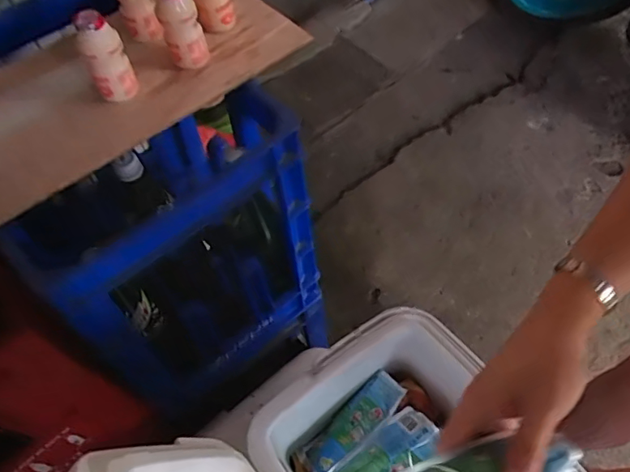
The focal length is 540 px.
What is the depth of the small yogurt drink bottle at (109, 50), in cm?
53.2
